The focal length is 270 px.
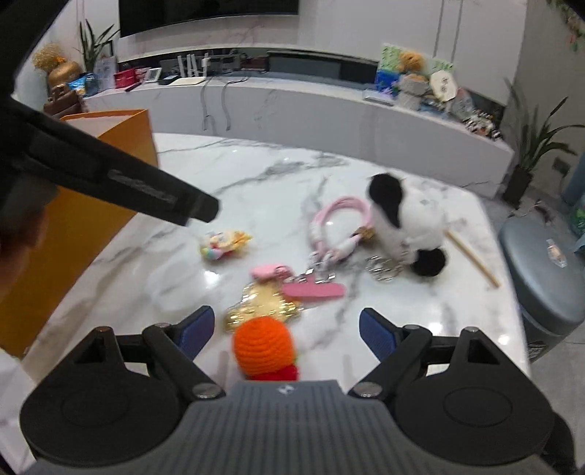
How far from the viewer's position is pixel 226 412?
4.8 cm

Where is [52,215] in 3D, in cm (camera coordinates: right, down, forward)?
(-21.4, -2.8, 18.0)

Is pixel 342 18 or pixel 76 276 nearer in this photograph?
pixel 76 276

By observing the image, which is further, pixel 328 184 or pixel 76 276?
pixel 328 184

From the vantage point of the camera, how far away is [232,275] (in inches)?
9.76

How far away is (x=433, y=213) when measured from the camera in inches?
8.82

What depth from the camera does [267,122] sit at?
1264mm

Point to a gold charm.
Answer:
(263,309)

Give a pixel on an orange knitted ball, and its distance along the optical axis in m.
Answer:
(264, 345), 0.154 m

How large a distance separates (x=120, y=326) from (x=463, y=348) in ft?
0.79

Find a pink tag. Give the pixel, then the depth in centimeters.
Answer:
(314, 291), 23.0 centimeters

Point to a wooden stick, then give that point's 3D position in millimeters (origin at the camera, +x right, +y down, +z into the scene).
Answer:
[472,256], at (221, 12, 276)

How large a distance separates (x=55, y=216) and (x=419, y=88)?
137.4 cm

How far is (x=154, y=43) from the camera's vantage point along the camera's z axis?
125.0 centimetres

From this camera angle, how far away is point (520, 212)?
1.12 m

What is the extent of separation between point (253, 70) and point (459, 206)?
1.43 meters

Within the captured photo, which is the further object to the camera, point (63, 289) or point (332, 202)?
point (332, 202)

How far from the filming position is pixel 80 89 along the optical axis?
4.432ft

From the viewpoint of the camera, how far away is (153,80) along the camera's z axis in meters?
1.39

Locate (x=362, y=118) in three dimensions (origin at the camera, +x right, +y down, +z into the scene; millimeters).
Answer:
(344, -584, 1131)

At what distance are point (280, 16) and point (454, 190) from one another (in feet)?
4.35
